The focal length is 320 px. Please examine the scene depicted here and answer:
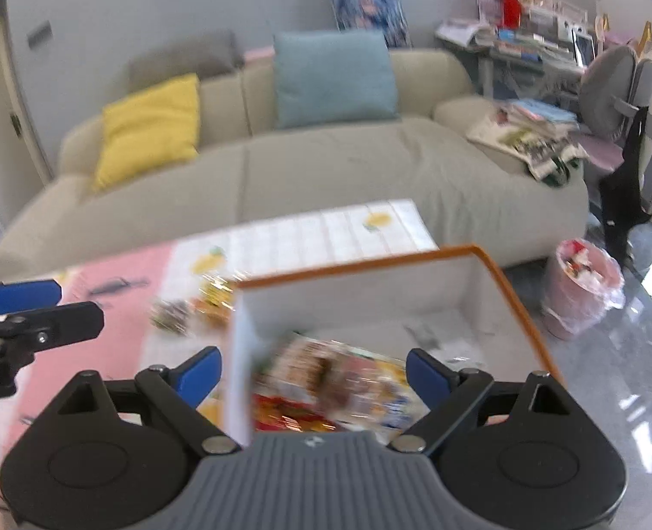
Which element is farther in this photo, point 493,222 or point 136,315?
point 493,222

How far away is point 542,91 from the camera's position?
95.4cm

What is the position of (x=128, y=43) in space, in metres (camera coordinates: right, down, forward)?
(-0.906, -1.048, 1.027)

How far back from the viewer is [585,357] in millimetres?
723

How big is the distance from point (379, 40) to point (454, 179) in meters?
0.736

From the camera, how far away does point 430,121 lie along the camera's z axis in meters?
1.099

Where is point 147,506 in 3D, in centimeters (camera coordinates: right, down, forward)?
(-2.8, 3.8, 3.4)

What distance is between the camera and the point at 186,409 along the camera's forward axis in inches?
2.59

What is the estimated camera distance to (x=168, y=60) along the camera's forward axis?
1055 millimetres

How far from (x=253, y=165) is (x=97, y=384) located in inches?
35.61

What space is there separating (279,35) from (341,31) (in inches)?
9.73

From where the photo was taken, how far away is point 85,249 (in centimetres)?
70.5

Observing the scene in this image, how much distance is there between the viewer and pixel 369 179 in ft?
2.448

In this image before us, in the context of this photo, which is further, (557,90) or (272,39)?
(272,39)

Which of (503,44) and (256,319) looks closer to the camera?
(256,319)

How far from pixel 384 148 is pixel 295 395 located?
2.477ft

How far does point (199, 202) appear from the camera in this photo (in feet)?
2.554

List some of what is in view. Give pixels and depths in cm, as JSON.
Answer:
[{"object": "beige sofa", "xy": [320, 179], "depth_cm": 77.2}, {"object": "pink bin", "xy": [582, 286], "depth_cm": 63.1}]
